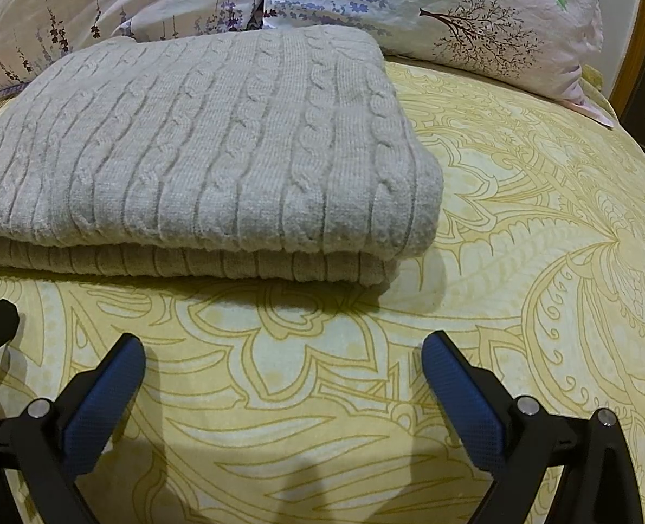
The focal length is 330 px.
What's the camera's distance to the yellow patterned bedsheet located at (529,244)? Tell me briefly.
I'd say 6.2 in.
depth from camera for pixel (82,212)
Tell me briefly.
3.9 in.
Pixel (189,23) is how far from the camera? Tell me briefly.
Roughly 9.7 in from the viewpoint.
camera to pixel (288,451) distance pls
Tell me briefly.
Looks like 4.2 in.
which is nearer, pixel (520,292) or pixel (202,205)
Tell me briefly.
Pixel (202,205) is closer to the camera.
is pixel (295,198) further away than 5 in from cam
Return a boolean.
false
What depth would a depth sensor at the camera report for pixel (355,465)? Tell me briefly.
Pixel (355,465) sits about 4.1 in away.
Calculate the distance from pixel (295,198) to pixel (82,212). Tell me briefly.
Estimated: 3.2 in.
